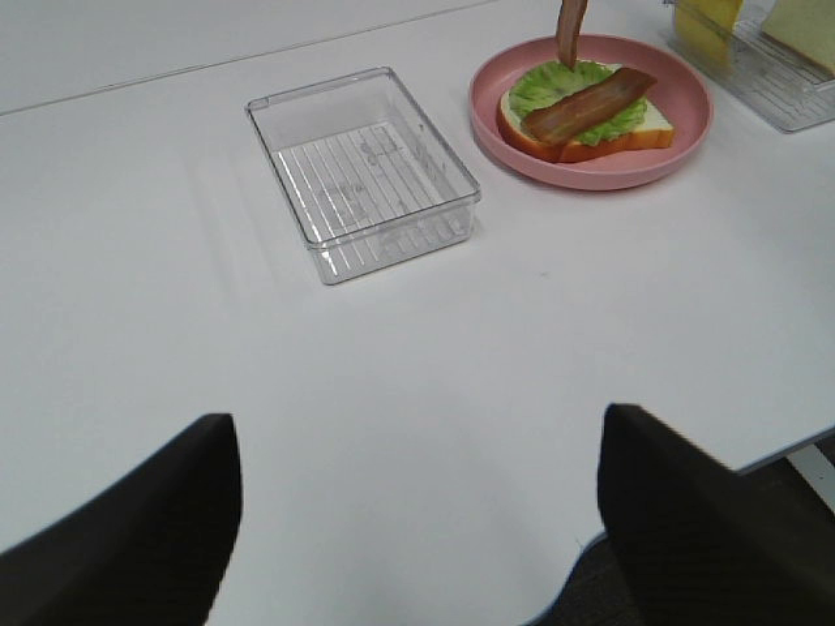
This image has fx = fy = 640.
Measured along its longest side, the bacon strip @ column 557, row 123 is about 12.1 cm.
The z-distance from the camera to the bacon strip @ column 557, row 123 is 54.1 cm.
